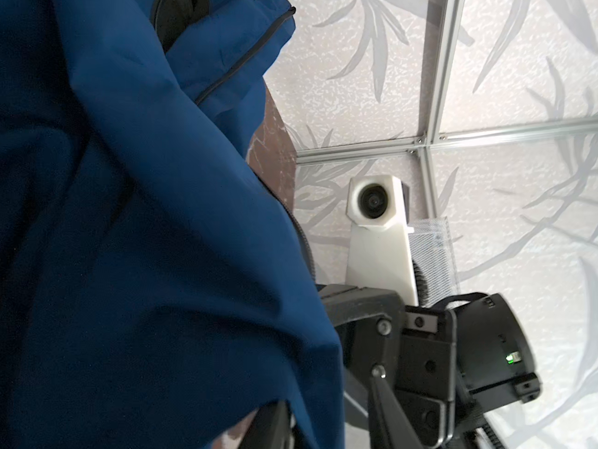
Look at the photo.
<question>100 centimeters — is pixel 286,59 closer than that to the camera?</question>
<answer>yes</answer>
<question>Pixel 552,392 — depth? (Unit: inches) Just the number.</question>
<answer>23.2</answer>
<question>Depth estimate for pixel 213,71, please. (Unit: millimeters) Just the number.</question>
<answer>319</answer>
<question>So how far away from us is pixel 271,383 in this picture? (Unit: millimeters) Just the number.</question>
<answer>87</answer>
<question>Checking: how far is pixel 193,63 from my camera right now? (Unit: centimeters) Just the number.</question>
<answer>31.8</answer>
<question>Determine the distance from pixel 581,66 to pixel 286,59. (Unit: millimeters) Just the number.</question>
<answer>653</answer>
